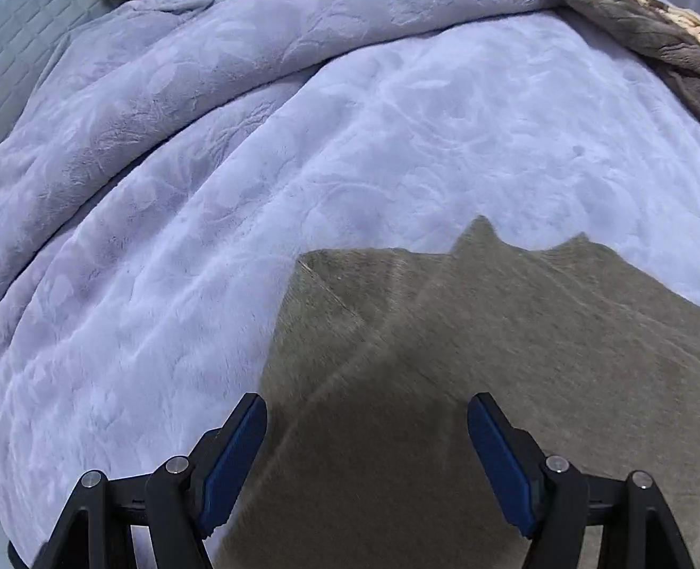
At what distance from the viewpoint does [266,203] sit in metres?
0.184

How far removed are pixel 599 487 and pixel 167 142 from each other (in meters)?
0.309

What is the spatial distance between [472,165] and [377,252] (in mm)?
75

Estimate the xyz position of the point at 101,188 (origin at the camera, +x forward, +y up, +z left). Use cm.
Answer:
(21.3, 8.8, 21.3)

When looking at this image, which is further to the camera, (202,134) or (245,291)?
(202,134)

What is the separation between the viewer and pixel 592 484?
56mm

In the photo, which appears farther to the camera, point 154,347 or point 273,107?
point 273,107

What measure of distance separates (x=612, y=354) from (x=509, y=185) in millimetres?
101

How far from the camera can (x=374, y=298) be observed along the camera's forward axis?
145mm

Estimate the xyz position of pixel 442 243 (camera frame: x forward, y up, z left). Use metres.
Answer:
(0.152, 0.020, -0.044)

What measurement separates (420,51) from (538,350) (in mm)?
242

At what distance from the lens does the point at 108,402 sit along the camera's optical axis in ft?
0.528

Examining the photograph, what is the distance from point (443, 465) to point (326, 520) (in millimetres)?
58

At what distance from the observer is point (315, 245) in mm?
161

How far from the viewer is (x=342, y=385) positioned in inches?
5.37

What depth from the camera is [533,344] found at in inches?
5.00

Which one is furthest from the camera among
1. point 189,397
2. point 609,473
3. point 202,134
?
point 202,134

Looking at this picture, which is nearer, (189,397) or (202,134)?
(189,397)

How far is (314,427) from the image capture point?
0.431 ft

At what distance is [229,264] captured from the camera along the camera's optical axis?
0.569 ft

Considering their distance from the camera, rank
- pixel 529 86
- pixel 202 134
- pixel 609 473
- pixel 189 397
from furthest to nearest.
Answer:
pixel 202 134
pixel 529 86
pixel 189 397
pixel 609 473

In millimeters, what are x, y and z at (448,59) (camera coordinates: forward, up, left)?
(201, 175, -72)

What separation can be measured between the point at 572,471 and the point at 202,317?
17.7 centimetres
